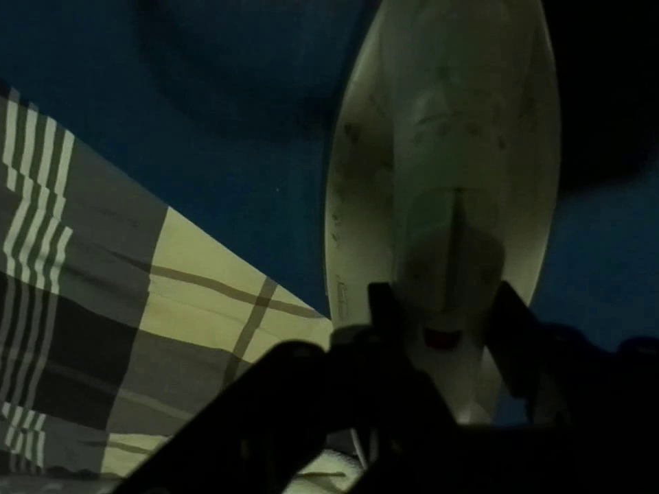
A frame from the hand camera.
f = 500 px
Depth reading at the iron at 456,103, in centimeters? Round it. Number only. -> 13
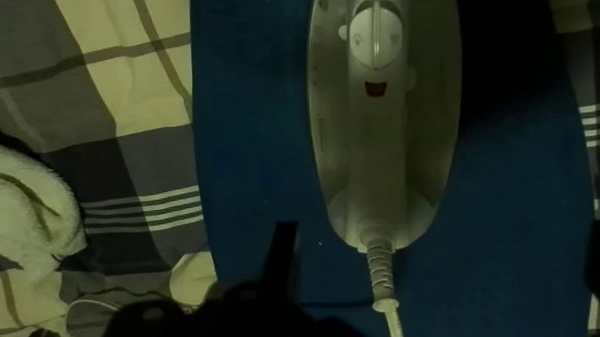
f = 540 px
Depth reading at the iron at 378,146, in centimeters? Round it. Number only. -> 30
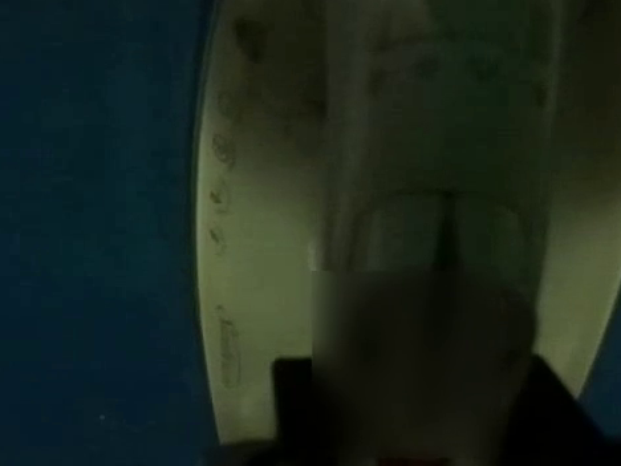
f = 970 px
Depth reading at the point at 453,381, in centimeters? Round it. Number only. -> 14
